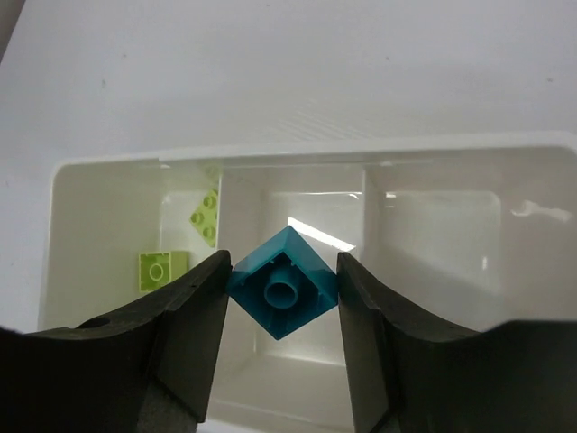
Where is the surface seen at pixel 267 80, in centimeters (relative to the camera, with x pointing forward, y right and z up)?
(28.1, -2.3, 10.6)

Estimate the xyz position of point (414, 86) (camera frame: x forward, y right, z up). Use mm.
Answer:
(244, 82, 89)

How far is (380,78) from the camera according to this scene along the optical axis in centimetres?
25.2

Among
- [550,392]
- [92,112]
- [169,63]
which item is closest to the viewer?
[550,392]

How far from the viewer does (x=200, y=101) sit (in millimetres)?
299

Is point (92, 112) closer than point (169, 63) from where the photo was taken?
No

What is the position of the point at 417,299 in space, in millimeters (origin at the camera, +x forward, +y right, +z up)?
(231, 79, -56)

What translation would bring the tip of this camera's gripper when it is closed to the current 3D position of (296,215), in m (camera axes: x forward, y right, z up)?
(0.111, 0.006, 0.018)

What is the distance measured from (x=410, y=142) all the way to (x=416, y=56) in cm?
12.6

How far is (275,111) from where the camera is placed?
10.88 inches

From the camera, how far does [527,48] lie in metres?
0.223

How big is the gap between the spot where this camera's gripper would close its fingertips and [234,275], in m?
0.022

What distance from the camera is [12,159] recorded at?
1.216 ft

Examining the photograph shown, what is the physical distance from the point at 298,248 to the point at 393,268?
123mm

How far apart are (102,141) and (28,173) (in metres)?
0.102

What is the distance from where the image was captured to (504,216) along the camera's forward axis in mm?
219

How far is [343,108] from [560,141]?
0.150 meters

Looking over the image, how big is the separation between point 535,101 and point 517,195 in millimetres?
62

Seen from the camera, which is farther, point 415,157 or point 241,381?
point 241,381

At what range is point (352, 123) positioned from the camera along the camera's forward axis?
0.256m

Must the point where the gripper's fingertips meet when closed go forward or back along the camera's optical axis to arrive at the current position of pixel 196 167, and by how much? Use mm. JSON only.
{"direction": "forward", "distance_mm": 57}

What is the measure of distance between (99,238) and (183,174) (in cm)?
8.3

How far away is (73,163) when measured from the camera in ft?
0.717

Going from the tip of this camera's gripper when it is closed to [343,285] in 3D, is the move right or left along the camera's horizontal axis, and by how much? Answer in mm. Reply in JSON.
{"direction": "right", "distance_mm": 22}

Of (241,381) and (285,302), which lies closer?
(285,302)

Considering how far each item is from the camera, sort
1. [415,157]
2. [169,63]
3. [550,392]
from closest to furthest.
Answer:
1. [550,392]
2. [415,157]
3. [169,63]

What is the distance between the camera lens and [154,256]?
0.277m
